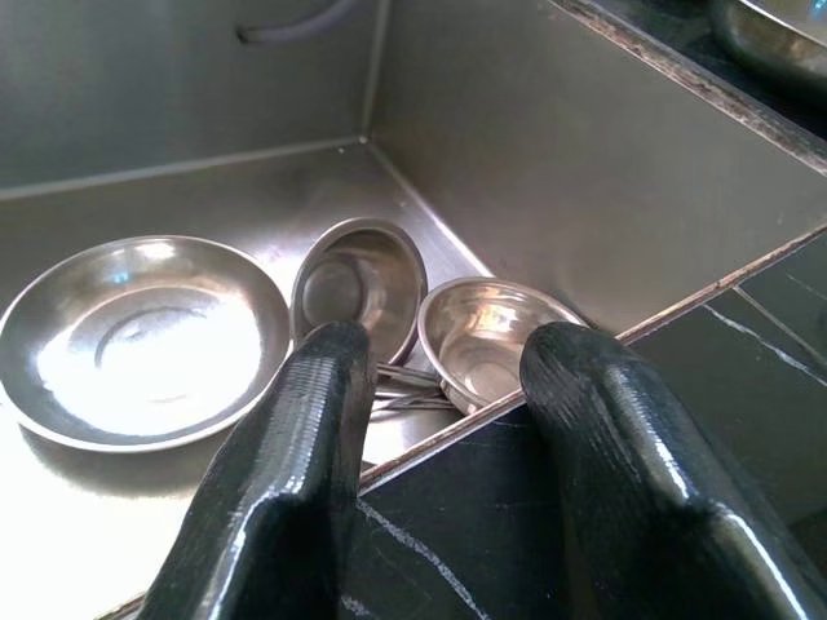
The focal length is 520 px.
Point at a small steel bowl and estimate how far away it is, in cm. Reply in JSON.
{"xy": [363, 271], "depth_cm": 41.8}
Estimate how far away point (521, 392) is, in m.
0.104
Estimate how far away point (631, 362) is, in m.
0.072
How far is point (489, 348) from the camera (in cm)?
42.2
